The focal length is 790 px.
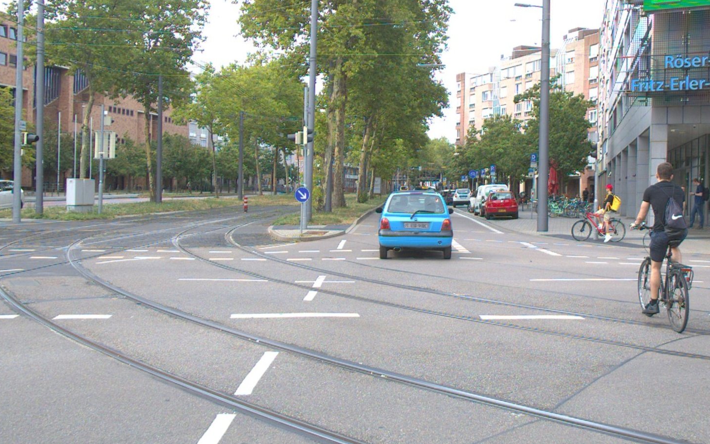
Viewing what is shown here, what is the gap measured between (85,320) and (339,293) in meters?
3.87

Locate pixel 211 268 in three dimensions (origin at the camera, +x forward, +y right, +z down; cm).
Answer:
(1545, -274, 85)

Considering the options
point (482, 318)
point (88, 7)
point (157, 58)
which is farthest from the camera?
point (157, 58)

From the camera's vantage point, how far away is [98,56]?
4104 centimetres

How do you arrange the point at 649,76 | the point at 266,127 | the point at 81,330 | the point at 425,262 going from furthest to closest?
the point at 266,127 → the point at 649,76 → the point at 425,262 → the point at 81,330

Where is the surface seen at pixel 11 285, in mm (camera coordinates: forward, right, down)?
(12610, -5279, 933)

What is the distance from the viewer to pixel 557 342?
823cm

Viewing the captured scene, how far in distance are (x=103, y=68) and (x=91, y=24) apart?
4.98m

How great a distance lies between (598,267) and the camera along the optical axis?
15.9 meters

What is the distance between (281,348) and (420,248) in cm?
844

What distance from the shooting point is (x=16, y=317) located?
31.6ft

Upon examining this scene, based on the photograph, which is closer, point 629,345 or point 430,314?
point 629,345

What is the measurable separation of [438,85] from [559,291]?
5110 centimetres

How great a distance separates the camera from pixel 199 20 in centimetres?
4977

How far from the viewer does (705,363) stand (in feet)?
23.8

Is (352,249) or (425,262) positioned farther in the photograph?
(352,249)

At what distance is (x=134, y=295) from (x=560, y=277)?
7.16m

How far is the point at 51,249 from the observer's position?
63.7 feet

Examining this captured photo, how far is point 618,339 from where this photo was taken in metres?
8.53

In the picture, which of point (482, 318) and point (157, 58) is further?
point (157, 58)

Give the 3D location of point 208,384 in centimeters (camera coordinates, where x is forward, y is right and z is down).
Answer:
(653, -118, 124)

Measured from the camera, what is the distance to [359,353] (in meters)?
7.66

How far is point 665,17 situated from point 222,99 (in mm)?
53823
